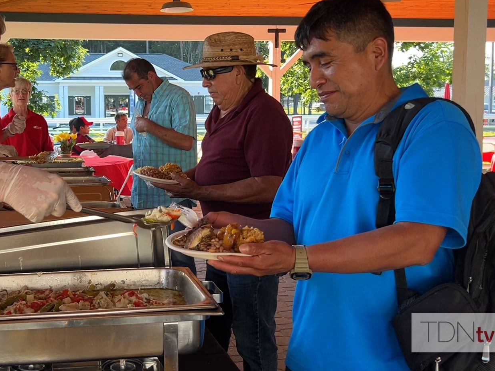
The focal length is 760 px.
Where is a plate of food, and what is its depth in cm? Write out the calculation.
Location: (214, 241)
Edge pixels: (165, 244), (264, 237)
Size in the image = √((264 − 165)² + (244 − 237)²) = 99 px
Physical size ≈ 23.0 cm
Distance from the camera = focal length × physical size / size in the image = 760 × 23.0 / 99 = 176.6 cm
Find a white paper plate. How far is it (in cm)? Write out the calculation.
Location: (197, 253)
Edge pixels: (165, 242), (249, 256)
Size in the image = √((249 − 165)² + (256 − 242)²) = 85 px
Physical size ≈ 19.0 cm
Distance from the camera = focal length × physical size / size in the image = 760 × 19.0 / 85 = 169.9 cm
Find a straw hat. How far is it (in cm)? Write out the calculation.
Location: (228, 51)
Edge pixels: (185, 67), (255, 49)
Size in the image = √((255 − 185)² + (67 − 49)²) = 72 px
Physical size ≈ 27.0 cm
Distance from the camera = focal length × physical size / size in the image = 760 × 27.0 / 72 = 285.0 cm
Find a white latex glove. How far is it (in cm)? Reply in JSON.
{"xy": [32, 192], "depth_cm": 157.0}
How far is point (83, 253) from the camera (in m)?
2.08
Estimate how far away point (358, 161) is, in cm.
167.7
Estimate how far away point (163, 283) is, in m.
2.01
